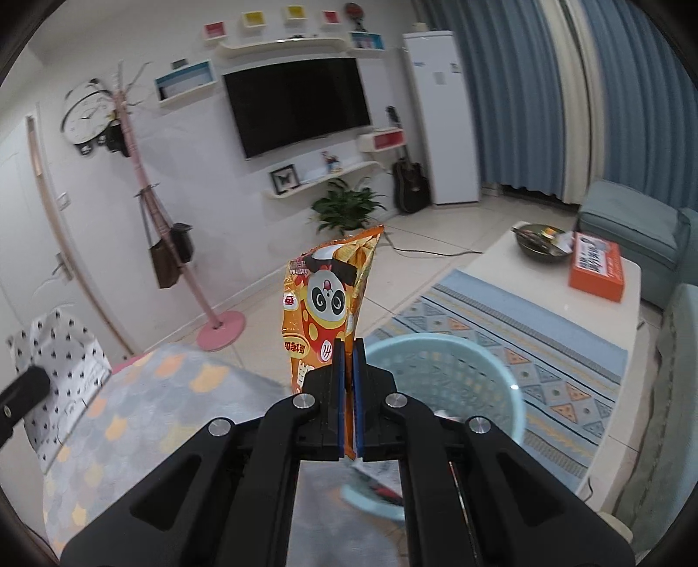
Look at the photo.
Which is the more faraway one, the panda snack bag at 325,300 or the white fridge at 441,117? Answer: The white fridge.
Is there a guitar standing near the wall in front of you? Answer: Yes, there is.
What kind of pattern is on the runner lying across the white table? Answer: Stripes and geometric triangles
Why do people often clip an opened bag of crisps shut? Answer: To keep them from going stale
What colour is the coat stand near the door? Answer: The coat stand is pink.
Find the depth of pixel 236,228. No need to be exact. Answer: 1.7 m.
